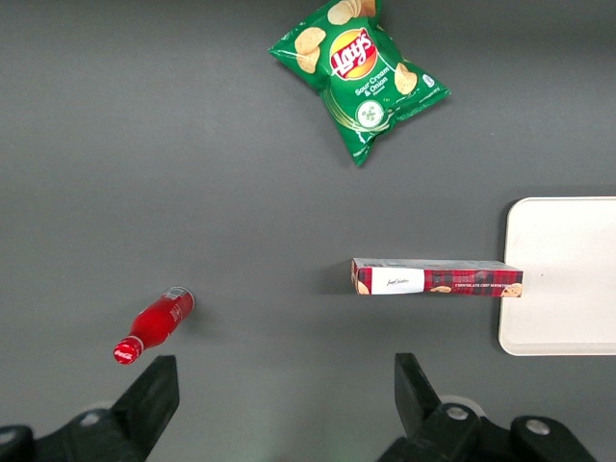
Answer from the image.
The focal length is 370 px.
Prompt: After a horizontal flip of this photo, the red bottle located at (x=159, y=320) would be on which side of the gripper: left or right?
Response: Right.

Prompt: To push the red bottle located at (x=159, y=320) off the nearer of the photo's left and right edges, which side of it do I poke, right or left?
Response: Right.

